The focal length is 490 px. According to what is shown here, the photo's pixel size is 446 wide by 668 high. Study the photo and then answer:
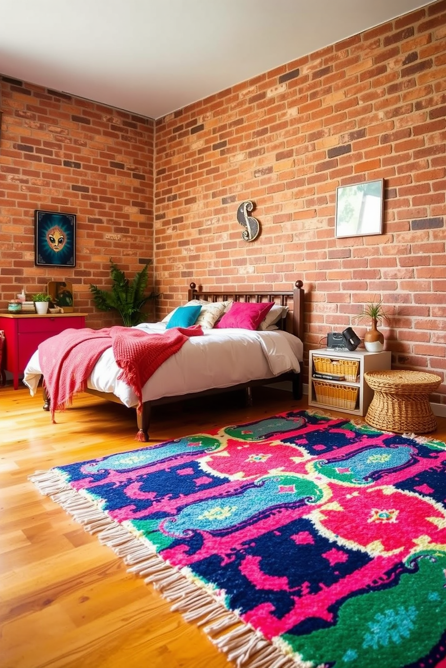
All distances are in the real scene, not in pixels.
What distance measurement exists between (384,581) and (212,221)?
172 inches

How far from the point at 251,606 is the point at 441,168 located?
320 centimetres

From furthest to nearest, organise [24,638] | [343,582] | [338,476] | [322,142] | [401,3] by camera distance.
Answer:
[322,142] → [401,3] → [338,476] → [343,582] → [24,638]

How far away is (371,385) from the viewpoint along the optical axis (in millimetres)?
3244

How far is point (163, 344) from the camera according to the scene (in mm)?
3119

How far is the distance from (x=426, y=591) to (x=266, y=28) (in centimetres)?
405

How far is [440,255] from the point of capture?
3.47 metres

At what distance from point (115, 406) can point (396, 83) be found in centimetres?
333

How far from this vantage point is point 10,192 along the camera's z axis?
16.4 feet

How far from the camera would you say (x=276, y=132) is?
4.60 meters

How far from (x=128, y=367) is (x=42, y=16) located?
9.57ft

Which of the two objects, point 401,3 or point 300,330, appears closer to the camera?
point 401,3

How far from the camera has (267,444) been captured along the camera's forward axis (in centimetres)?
293

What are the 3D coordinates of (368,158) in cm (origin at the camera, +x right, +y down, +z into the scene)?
(116, -140, 388)

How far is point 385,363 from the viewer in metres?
3.71

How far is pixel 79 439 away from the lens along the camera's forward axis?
304cm

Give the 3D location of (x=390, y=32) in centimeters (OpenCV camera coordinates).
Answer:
(128, -230, 371)

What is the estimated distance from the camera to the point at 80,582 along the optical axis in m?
1.54

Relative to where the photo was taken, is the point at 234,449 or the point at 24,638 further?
the point at 234,449

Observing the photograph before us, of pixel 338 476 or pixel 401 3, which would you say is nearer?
pixel 338 476

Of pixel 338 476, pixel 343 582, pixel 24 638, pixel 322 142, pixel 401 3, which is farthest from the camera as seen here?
pixel 322 142

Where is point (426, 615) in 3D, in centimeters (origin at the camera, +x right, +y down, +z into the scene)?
(56, 78, 135)

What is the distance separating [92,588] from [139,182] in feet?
17.4
